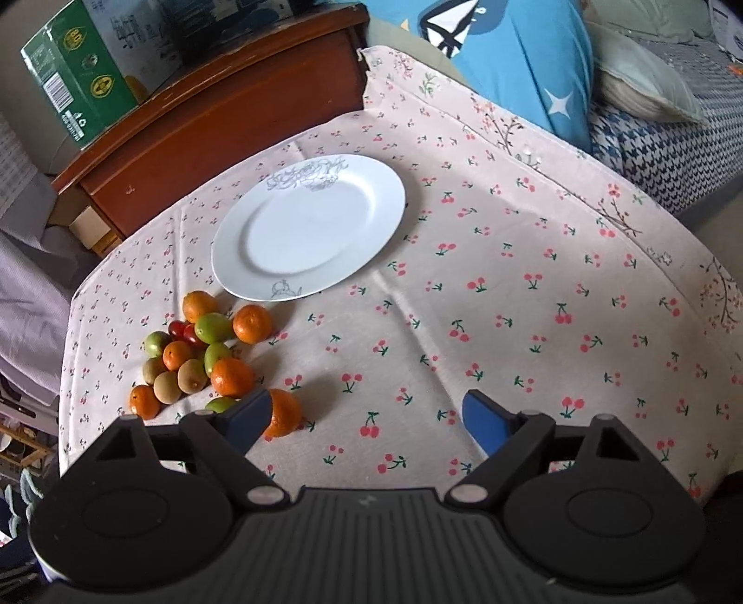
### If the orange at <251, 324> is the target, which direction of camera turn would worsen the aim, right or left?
right

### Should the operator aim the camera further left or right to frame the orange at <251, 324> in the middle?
left

